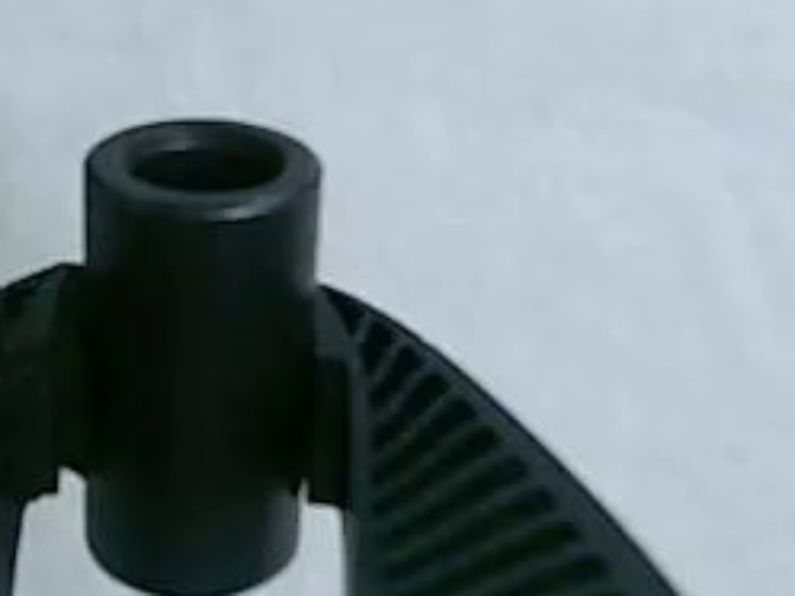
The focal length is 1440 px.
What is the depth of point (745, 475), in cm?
19.5
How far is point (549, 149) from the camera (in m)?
0.21
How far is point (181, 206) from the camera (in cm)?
11.9
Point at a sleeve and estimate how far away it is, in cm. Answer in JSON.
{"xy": [203, 277], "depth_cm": 12.0}
